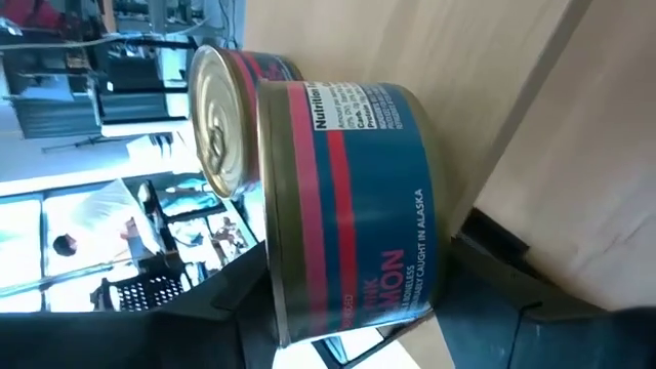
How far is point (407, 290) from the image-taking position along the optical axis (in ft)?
0.272

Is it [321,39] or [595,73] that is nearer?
[321,39]

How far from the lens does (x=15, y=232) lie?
3359mm

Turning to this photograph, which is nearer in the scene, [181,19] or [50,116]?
[181,19]

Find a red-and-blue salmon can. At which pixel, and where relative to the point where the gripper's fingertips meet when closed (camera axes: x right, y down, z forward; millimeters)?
(349, 205), offset (-6, -15, -34)

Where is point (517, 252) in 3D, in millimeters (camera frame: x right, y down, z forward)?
(143, 50, 252)

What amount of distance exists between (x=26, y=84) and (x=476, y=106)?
3756 millimetres

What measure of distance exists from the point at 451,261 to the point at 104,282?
2068 mm

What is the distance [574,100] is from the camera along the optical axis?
208 mm

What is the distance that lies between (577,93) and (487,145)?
0.488ft

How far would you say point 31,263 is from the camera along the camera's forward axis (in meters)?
3.224

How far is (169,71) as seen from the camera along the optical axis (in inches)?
131.82

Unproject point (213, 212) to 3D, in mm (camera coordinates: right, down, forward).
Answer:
(-1210, 261, 3444)

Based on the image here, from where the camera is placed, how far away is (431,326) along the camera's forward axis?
0.330 m

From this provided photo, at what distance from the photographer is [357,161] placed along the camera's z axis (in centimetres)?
7.8

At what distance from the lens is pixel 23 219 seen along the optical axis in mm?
3459

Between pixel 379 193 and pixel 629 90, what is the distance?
7.89 inches
